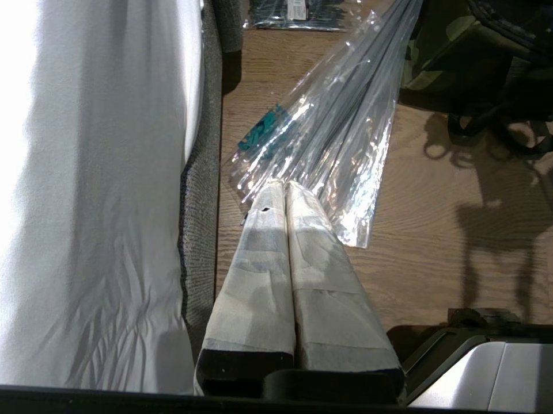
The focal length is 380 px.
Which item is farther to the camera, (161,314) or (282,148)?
(282,148)

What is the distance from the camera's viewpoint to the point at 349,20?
749 mm

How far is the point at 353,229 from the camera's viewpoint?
2.224 ft

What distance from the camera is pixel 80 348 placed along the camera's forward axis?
0.17 m

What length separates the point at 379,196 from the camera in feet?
2.29

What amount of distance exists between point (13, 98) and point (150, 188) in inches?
4.59

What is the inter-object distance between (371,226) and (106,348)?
0.56m

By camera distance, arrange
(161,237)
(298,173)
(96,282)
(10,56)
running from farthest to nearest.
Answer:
(298,173) → (161,237) → (96,282) → (10,56)

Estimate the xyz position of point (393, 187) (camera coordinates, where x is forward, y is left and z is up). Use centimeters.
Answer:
(70.1, -20.9, 3.6)

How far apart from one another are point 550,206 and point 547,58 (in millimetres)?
281

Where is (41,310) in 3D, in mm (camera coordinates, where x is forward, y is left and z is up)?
(143, 94, -42)

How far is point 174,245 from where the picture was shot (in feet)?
1.01

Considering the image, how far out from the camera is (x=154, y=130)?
243 millimetres

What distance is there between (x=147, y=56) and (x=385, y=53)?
562mm

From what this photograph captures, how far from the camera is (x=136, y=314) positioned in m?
0.23

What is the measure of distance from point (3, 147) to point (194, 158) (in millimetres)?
244

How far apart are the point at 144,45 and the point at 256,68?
54.5 cm

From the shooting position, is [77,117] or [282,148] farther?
[282,148]

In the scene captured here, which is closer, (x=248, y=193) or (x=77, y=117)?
(x=77, y=117)

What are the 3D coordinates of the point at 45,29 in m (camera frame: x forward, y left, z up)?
(0.142, 0.091, 0.070)

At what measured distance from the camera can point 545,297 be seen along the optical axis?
0.70 metres

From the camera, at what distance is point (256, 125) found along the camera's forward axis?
0.68 m

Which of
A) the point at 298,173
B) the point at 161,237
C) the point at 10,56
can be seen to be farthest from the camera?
the point at 298,173
